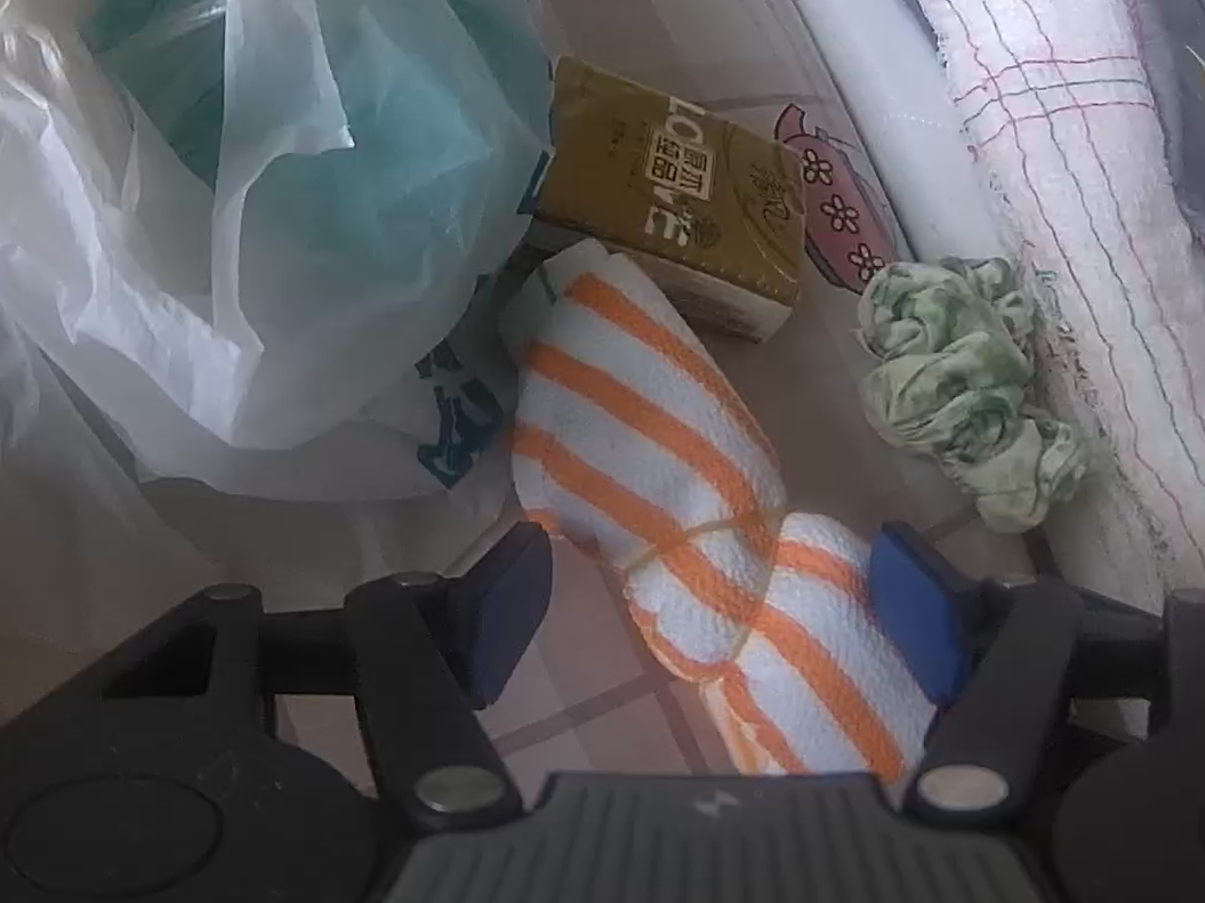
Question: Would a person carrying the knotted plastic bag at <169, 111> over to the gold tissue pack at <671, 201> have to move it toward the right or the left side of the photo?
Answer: Right.

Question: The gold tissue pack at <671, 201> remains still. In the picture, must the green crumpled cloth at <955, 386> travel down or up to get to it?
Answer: Up.

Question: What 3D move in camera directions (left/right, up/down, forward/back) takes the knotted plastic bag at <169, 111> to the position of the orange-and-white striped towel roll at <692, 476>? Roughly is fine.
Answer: Right: 8 centimetres / down: 6 centimetres / forward: 6 centimetres.

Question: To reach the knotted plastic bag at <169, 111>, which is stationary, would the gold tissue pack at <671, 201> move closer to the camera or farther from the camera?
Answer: Closer.

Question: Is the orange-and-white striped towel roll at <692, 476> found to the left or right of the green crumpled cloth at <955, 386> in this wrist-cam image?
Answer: Left.

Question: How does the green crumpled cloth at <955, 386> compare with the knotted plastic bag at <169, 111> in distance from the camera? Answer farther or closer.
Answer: Farther.

